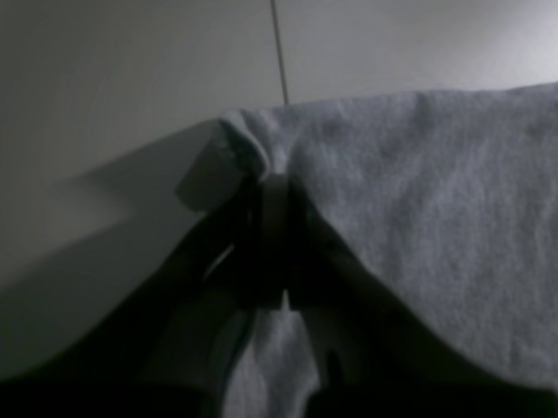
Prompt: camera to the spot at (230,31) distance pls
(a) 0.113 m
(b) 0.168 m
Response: a

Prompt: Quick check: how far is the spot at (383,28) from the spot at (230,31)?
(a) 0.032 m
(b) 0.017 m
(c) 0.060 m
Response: c

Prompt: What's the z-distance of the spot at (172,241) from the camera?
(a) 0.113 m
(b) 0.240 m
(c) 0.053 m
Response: a

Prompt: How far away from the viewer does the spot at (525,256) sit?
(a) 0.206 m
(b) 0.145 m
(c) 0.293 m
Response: b

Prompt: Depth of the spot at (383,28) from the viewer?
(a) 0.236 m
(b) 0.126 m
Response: b

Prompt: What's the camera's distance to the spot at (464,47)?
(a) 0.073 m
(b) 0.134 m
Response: b

